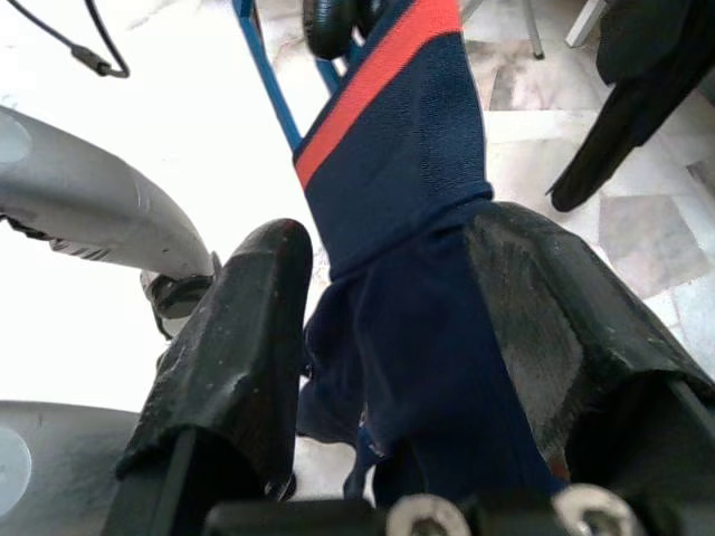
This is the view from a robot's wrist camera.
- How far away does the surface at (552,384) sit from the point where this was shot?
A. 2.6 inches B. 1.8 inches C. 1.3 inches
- A. 2.6 inches
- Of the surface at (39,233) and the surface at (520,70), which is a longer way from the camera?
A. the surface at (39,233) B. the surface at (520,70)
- B. the surface at (520,70)
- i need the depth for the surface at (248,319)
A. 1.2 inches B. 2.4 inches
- B. 2.4 inches
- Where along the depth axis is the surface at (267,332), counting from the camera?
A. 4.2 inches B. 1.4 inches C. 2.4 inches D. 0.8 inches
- C. 2.4 inches
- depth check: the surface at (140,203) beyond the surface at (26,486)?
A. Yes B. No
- A. Yes
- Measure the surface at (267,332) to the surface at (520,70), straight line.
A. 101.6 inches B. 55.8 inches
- B. 55.8 inches
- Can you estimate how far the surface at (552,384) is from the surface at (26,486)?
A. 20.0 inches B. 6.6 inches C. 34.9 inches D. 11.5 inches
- D. 11.5 inches
